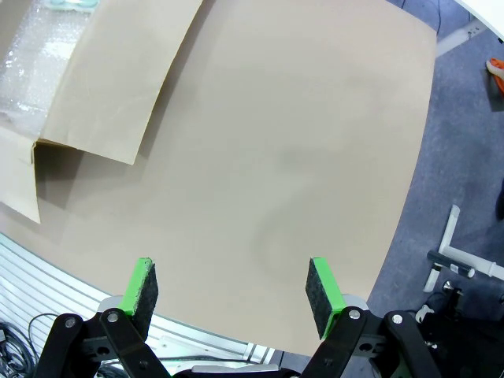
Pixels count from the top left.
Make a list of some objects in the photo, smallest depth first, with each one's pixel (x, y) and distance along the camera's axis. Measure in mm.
1. open cardboard box: [102, 103], 301 mm
2. clear bubble wrap: [31, 70], 343 mm
3. white metal stand: [461, 35], 589 mm
4. white metal stand: [479, 264], 985 mm

